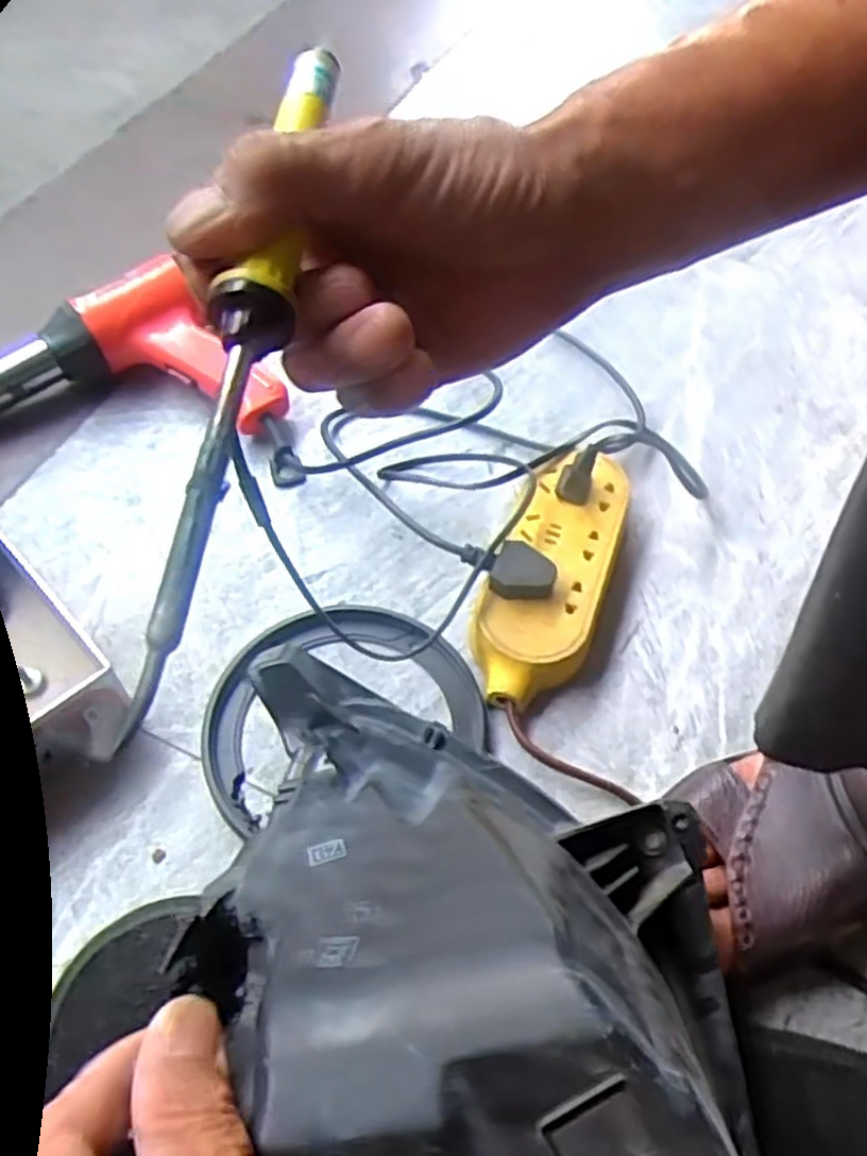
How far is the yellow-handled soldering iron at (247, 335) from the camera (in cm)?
21.6
